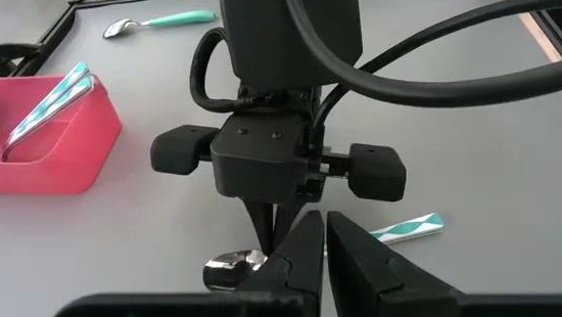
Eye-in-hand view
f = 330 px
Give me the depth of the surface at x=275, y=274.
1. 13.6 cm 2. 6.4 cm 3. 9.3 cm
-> 2.
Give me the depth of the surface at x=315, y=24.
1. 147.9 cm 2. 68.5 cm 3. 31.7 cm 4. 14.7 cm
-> 4.
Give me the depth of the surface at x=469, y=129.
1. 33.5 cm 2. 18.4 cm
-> 1.
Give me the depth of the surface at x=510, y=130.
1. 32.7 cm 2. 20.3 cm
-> 1.
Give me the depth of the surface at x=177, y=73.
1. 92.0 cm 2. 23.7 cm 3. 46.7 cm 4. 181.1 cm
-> 3.
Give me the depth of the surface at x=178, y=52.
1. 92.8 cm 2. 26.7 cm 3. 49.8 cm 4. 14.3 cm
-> 3.
